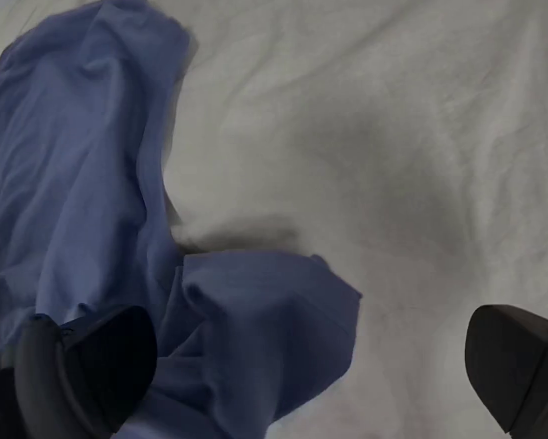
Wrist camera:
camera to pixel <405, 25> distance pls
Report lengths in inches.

Pixel <405, 25> appears at a camera distance of 6.0in.

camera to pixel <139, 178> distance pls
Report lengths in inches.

Pixel <139, 178> appears at a camera distance of 6.3in.

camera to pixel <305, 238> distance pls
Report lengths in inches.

Pixel <305, 238> appears at a camera distance of 5.4in.

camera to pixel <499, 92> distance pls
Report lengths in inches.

Pixel <499, 92> appears at a camera distance of 5.2in.

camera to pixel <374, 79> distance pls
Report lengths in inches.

Pixel <374, 79> appears at a camera distance of 5.8in.

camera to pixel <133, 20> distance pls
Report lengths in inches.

Pixel <133, 20> appears at a camera distance of 7.0in.

